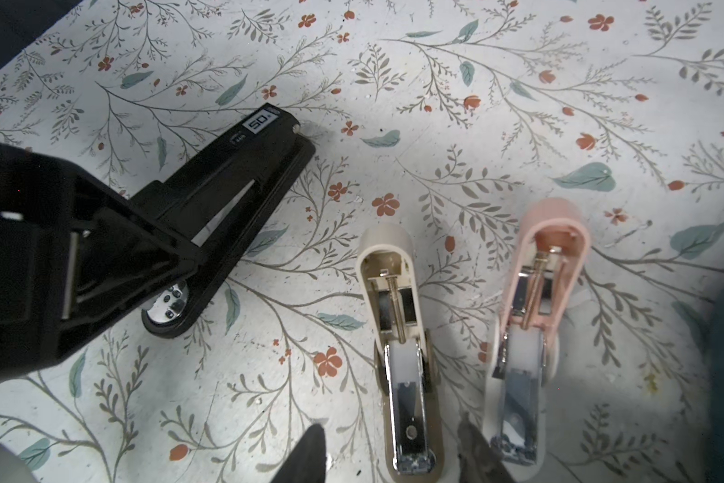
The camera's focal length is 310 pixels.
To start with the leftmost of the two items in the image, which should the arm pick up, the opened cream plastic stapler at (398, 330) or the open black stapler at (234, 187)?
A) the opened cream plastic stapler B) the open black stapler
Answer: B)
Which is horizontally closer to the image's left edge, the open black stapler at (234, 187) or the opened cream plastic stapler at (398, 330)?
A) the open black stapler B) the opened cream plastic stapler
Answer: A)
